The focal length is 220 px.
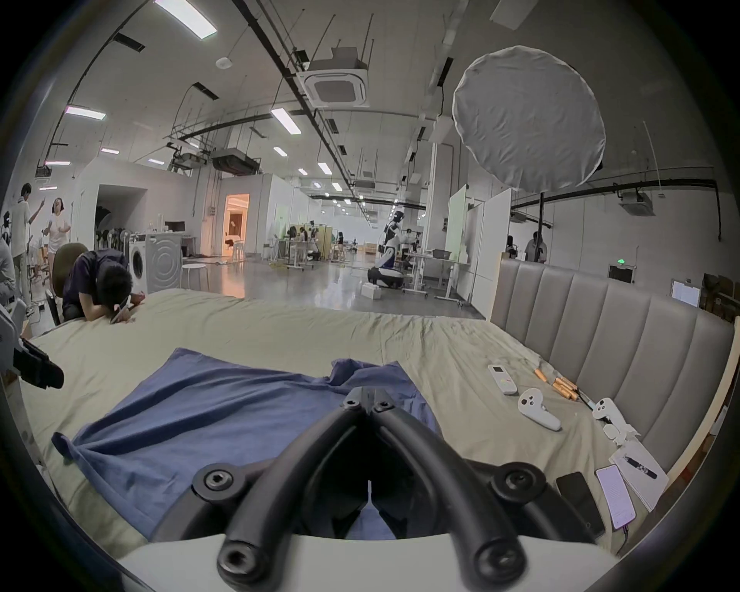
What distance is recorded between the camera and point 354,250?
691.1cm

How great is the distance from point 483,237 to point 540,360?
9.541 ft

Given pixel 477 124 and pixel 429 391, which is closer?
pixel 429 391

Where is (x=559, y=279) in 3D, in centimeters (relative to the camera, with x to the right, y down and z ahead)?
(67.6, -6.1, 58.8)

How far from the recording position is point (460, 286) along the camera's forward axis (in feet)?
13.141

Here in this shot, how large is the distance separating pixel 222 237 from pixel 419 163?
708.6 centimetres

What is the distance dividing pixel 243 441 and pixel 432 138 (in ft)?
18.301

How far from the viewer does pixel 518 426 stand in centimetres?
34.7

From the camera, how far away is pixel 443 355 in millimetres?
669

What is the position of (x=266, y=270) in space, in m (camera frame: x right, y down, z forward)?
(-2.577, -0.644, 5.021)

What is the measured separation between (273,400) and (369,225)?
7043mm

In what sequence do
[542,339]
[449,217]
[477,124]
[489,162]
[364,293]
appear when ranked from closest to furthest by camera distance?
[542,339] → [477,124] → [489,162] → [364,293] → [449,217]

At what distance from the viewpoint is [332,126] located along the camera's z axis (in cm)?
548.9

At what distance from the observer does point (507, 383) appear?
1.602 feet

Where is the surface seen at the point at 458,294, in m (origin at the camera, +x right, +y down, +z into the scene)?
(1.739, -0.041, 4.080)

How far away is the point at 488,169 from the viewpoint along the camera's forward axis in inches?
39.86

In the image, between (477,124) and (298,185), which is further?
(298,185)

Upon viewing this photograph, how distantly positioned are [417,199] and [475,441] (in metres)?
7.485

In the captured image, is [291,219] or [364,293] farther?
[291,219]

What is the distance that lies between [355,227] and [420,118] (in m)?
3.974

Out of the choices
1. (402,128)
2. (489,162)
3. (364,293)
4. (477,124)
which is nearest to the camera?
(477,124)

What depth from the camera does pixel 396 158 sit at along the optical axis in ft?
21.582

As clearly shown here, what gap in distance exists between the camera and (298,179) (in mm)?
7043
